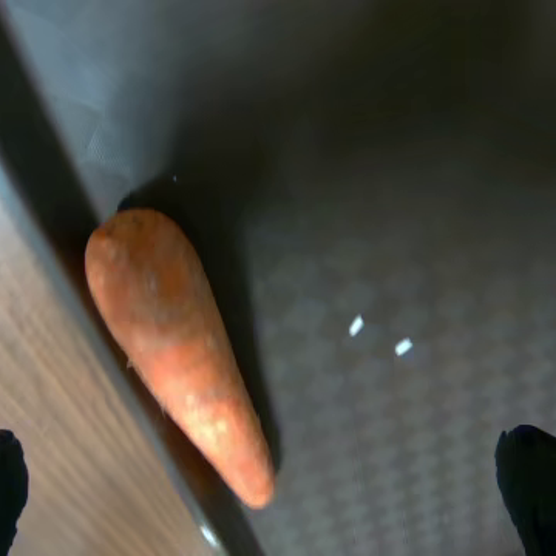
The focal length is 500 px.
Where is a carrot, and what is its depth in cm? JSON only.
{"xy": [149, 284], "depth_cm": 11.7}
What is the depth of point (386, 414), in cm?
20.3
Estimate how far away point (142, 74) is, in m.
0.12
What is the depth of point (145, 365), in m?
0.13
